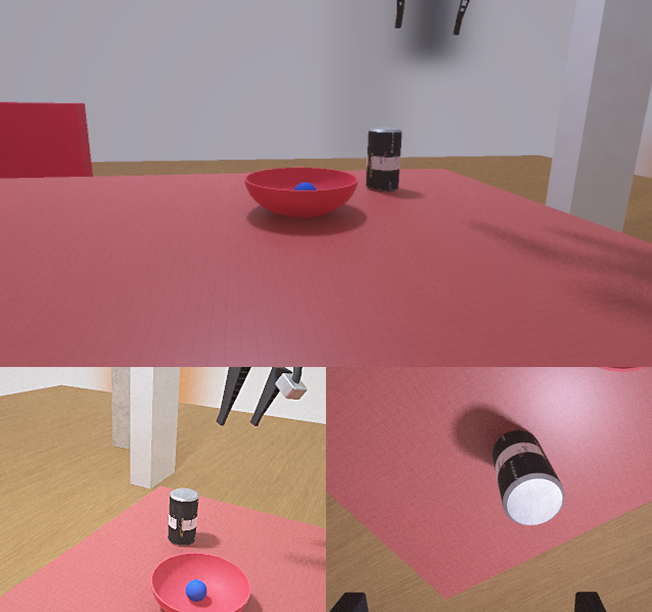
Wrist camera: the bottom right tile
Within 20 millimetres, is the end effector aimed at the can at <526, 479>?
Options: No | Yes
No
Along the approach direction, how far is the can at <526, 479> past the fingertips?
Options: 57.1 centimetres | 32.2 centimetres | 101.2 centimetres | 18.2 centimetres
18.2 centimetres
